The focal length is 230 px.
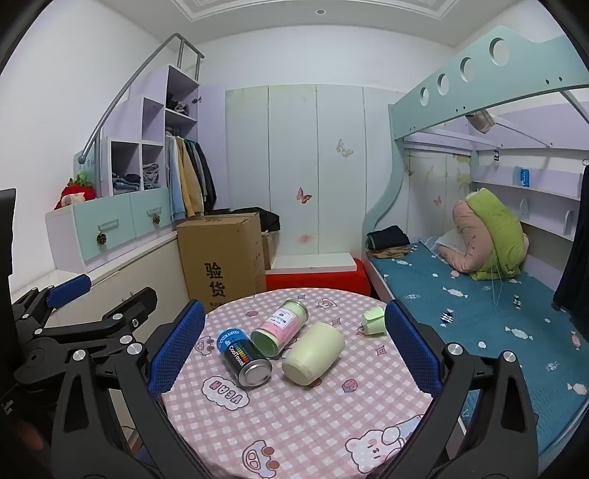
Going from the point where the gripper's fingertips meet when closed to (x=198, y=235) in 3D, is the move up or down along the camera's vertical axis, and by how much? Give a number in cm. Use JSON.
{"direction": "up", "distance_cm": 4.6}

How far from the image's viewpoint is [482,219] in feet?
3.719

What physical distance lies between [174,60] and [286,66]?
987 millimetres

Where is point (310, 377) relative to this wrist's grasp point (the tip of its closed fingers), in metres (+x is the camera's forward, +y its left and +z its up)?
(0.182, -0.025, -0.187)

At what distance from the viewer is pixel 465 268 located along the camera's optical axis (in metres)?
1.169

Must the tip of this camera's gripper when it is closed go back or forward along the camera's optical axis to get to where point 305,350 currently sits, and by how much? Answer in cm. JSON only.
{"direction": "forward", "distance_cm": 21.1}

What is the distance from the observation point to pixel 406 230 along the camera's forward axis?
184.3 centimetres

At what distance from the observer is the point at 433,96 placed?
2.911 feet

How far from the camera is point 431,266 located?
1391 mm

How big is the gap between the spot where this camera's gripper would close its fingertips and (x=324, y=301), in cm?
51.4

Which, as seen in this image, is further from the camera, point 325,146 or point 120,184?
point 325,146

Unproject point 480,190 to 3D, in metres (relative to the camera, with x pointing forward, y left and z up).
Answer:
(1.218, -1.366, 0.342)

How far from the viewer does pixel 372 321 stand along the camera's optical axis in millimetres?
434

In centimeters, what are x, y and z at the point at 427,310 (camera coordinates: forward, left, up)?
(93.4, -65.0, -35.7)

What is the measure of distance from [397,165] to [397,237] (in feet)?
1.991

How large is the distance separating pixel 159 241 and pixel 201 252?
0.846ft

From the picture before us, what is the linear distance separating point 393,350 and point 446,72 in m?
1.211

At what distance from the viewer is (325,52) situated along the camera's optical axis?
4.864 feet

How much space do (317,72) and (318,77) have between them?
6.2cm

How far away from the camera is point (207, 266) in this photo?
1241 millimetres

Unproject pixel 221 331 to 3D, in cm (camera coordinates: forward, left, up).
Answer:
(49.6, 17.7, -22.8)

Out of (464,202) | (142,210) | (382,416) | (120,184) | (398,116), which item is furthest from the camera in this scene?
(398,116)

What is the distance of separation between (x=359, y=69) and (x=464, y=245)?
1658 millimetres

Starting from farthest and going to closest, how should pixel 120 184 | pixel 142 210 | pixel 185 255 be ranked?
pixel 185 255 > pixel 142 210 > pixel 120 184

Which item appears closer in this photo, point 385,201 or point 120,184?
point 120,184

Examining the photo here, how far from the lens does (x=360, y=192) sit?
179.7 centimetres

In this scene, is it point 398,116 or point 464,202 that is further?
point 398,116
